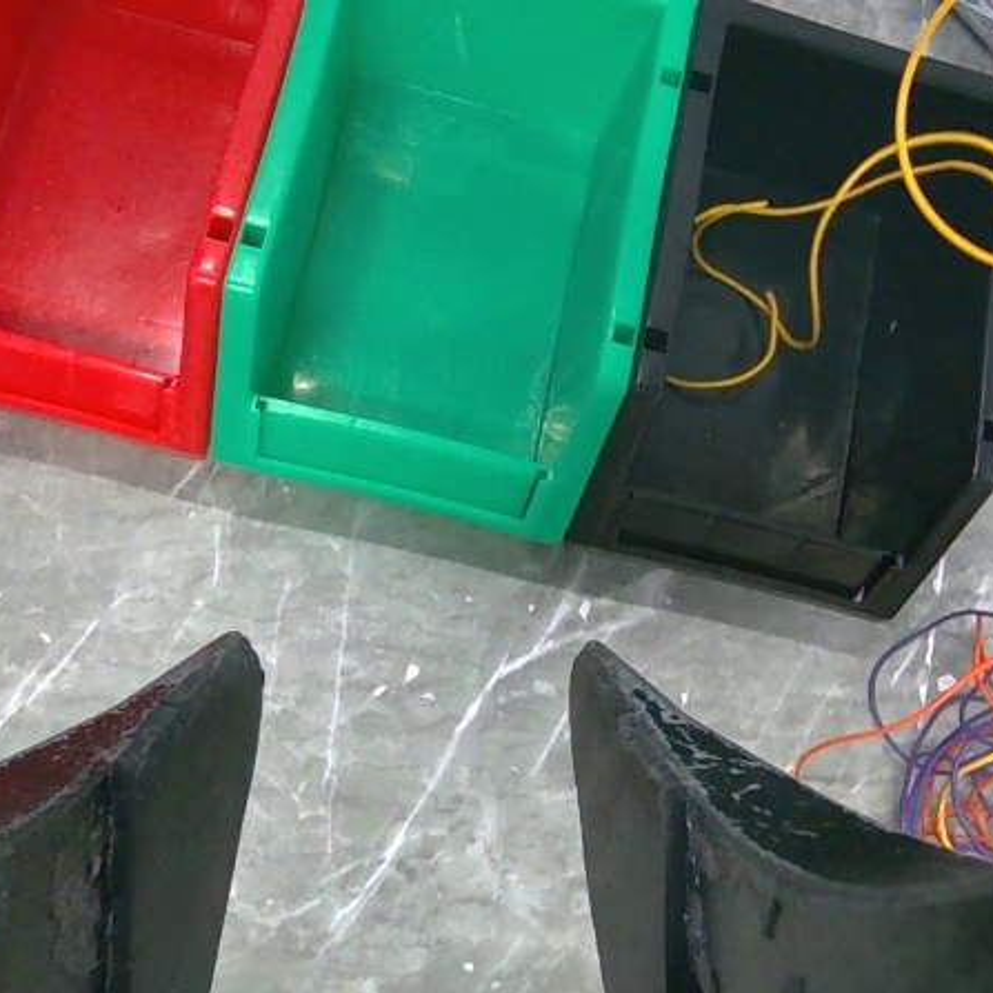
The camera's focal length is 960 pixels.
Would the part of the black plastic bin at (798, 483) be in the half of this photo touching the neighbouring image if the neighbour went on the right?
yes
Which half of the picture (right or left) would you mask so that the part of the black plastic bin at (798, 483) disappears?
right
